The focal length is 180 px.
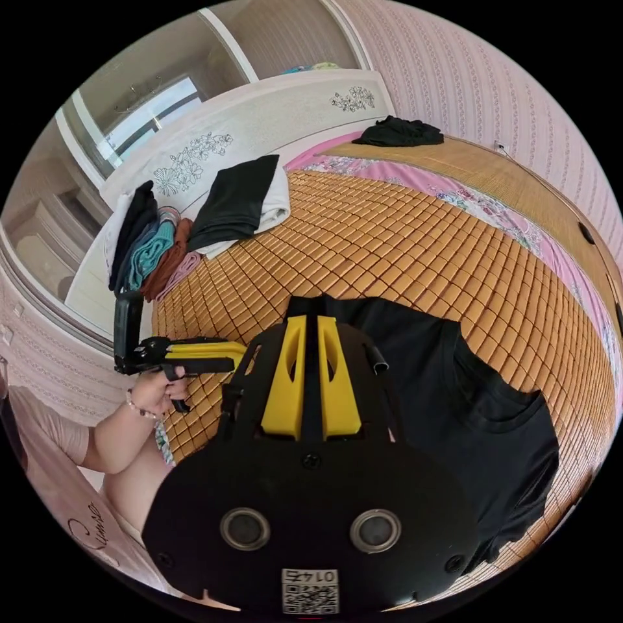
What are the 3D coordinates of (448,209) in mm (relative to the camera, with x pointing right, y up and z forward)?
(298, 237, 289)

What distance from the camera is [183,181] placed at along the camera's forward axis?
52.6 centimetres

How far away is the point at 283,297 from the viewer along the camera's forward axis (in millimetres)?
301

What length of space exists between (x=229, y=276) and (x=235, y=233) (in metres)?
0.098

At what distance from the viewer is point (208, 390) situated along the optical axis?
0.856 feet

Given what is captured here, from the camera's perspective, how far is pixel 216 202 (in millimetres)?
356

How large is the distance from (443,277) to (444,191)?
1.013 ft

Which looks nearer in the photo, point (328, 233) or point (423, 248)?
point (423, 248)

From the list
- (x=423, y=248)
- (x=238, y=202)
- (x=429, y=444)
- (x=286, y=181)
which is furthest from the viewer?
(x=286, y=181)

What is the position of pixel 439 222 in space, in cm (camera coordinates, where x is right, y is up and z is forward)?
(25.5, 19.1, 28.1)

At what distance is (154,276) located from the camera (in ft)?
1.341

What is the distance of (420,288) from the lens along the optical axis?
23.6 cm

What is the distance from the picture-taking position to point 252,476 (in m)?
0.038

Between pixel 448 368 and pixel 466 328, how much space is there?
6.7 centimetres

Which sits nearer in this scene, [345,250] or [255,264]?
[345,250]

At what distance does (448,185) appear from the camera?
1.089 ft

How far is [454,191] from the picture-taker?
1.031 ft

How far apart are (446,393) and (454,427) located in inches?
1.68

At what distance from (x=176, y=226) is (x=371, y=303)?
59.7 centimetres

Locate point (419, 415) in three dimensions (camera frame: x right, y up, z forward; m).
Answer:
(0.120, -0.108, 0.165)

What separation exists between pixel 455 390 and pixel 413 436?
2.86 inches

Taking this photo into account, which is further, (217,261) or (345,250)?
(217,261)

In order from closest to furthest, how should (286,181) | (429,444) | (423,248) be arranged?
(429,444) < (423,248) < (286,181)
